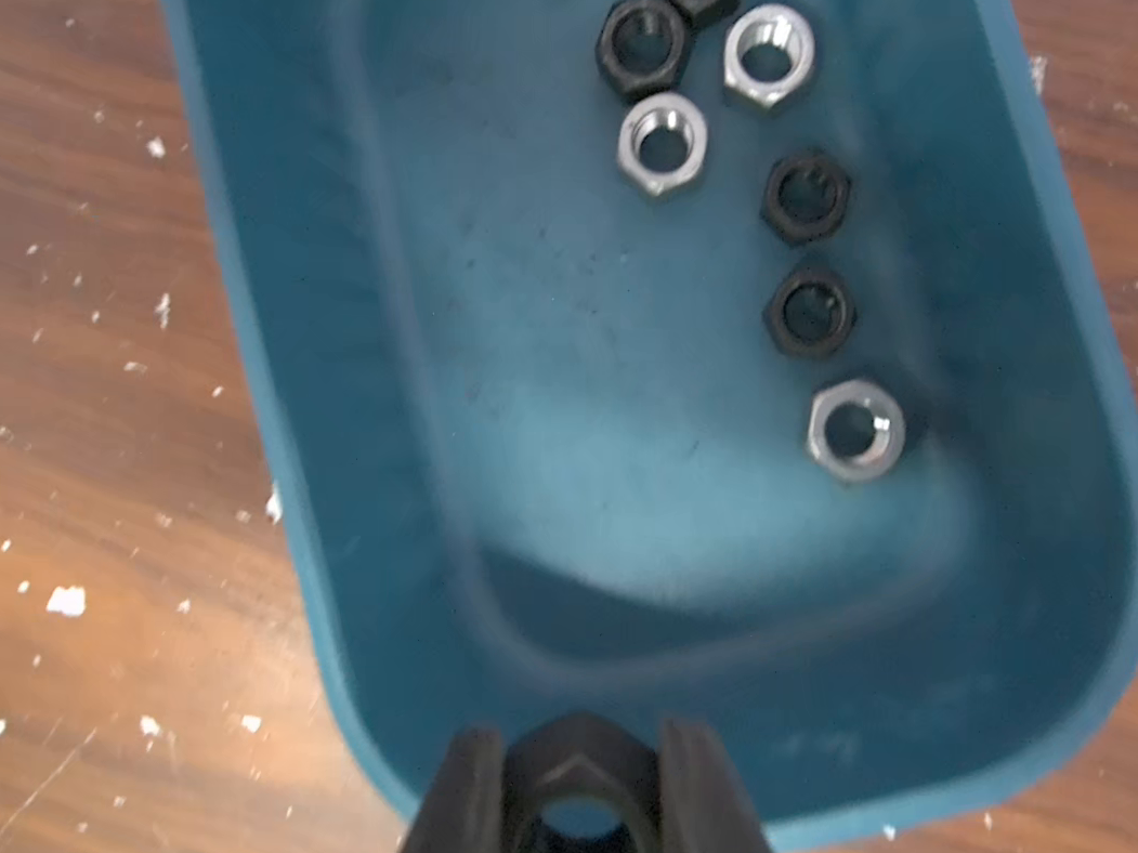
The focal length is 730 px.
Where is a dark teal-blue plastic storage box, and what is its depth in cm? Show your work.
Pixel: (1051, 603)
Endpoints: (242, 350), (1058, 154)
Span in the image = sqrt((1058 - 242)**2 + (350 - 154)**2) = 839 px
True span ~ 17.0 cm
Distance = focal length * true span / span in the image = 730 * 17.0 / 839 = 14.8 cm
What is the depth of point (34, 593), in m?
0.24
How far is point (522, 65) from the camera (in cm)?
22.4
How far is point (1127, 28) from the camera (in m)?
0.20
